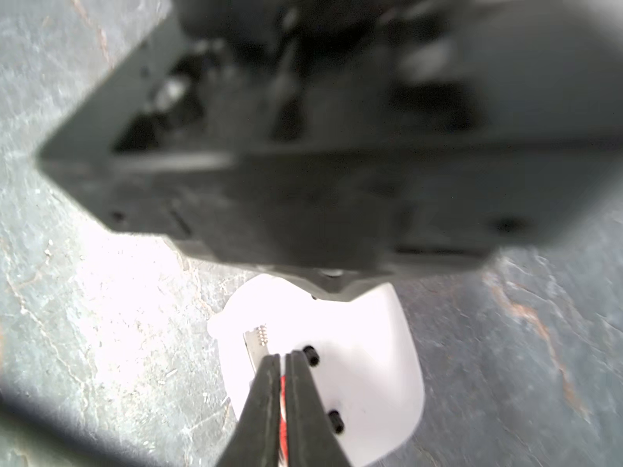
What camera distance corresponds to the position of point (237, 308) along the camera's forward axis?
5.89 inches

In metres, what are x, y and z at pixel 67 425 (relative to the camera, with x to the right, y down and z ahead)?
(-0.132, 0.097, 0.129)

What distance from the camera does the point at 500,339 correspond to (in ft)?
0.62

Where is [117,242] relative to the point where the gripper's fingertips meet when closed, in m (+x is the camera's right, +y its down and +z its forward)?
(-0.102, -0.043, 0.043)

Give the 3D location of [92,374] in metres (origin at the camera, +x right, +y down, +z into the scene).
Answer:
(-0.121, 0.073, 0.133)

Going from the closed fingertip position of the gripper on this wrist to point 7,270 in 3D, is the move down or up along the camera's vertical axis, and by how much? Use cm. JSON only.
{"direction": "up", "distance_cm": 2.9}

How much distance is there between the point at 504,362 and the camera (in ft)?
0.62

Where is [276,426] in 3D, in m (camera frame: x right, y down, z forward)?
(-0.009, 0.046, 0.067)

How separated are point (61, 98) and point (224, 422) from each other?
20.0 centimetres

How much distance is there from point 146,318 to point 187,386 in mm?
43

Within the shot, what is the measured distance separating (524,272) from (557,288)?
2.7cm

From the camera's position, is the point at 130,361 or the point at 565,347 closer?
the point at 130,361

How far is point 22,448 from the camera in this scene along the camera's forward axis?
0.408 feet

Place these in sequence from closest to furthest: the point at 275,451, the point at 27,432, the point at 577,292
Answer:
the point at 275,451
the point at 27,432
the point at 577,292

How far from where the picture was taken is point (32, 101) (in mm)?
131

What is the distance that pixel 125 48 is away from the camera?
0.473 feet

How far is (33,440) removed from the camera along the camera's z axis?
126 millimetres

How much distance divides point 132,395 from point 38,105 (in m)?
0.16

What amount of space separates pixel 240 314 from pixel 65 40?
0.18m

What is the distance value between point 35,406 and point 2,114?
0.15m

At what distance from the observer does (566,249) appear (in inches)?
8.04

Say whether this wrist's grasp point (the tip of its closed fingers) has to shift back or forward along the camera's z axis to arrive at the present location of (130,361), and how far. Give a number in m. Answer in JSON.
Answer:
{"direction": "forward", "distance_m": 0.042}

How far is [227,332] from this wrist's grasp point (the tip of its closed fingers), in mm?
66

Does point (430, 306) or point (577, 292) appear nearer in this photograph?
point (430, 306)

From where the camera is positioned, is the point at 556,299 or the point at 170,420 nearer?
the point at 170,420

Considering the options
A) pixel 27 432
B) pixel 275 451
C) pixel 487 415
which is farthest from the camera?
pixel 487 415

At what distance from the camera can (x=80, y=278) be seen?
134mm
